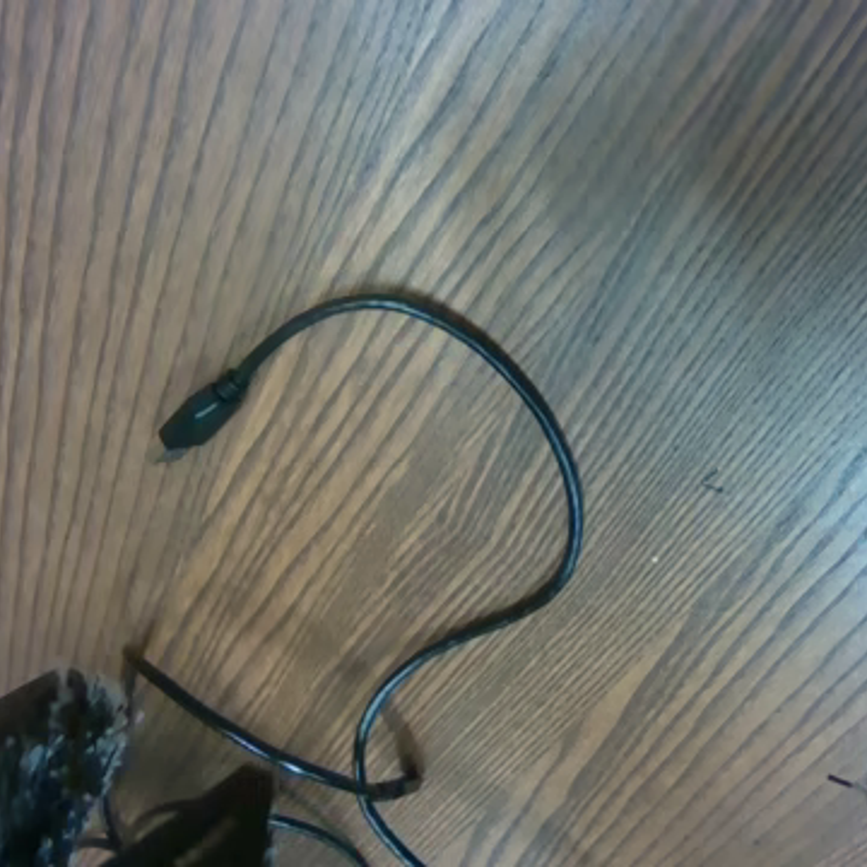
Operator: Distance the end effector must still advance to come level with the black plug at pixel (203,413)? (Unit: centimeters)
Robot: 17.6
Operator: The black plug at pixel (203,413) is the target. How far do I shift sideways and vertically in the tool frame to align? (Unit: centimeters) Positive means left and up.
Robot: [+10.5, -3.5]
